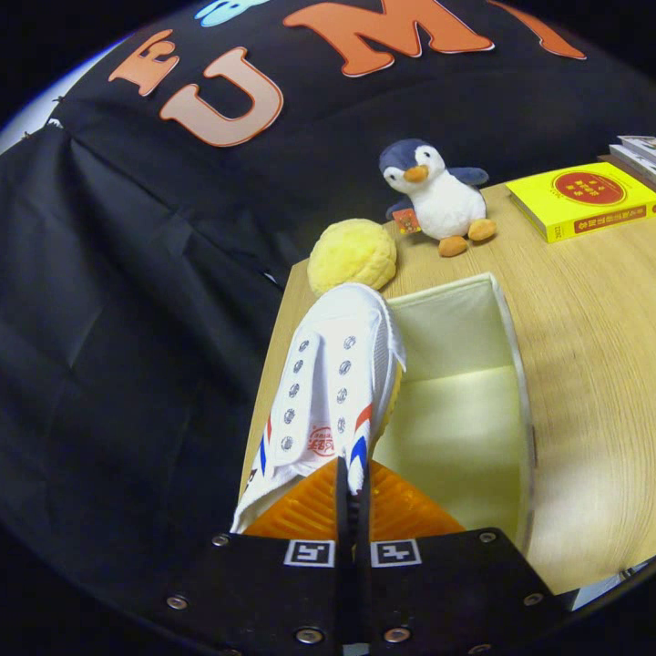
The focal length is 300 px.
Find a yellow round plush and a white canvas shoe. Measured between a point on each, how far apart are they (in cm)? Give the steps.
Yellow round plush: pixel (353, 256), depth ≈ 44.3 cm
White canvas shoe: pixel (333, 383), depth ≈ 16.2 cm
Difference across the image ≈ 17.5 cm
Depth difference = 44.3 − 16.2 = 28.1 cm
Distance = √(difference across the image² + depth difference²) = √(17.5² + 28.1²) = 33.1 cm
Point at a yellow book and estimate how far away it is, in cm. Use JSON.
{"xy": [584, 201], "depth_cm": 31.7}
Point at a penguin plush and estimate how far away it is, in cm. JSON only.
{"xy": [438, 195], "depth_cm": 40.0}
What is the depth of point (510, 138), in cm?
44.2
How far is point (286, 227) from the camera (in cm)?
83.0
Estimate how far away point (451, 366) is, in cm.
32.2
